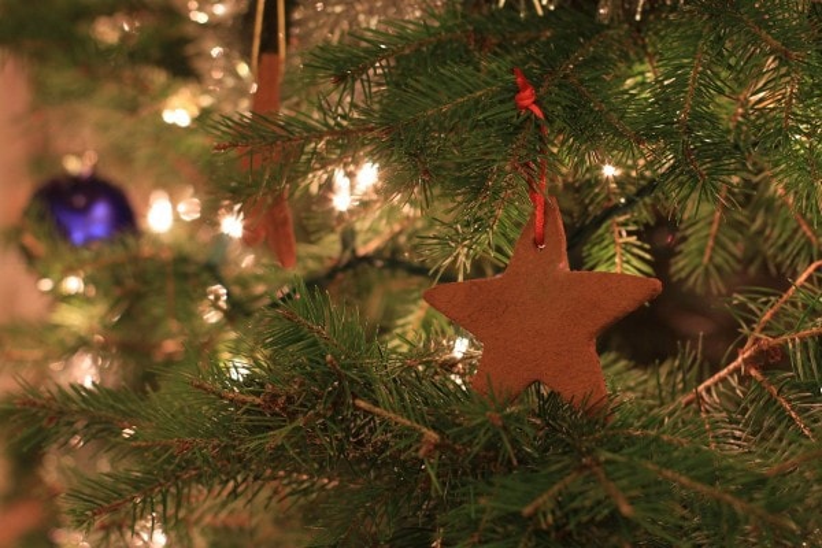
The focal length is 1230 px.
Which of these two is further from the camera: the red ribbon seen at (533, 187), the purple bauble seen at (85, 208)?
the purple bauble
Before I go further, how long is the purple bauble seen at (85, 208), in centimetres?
6.6 cm
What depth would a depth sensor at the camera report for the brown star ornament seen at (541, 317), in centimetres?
38.7 cm
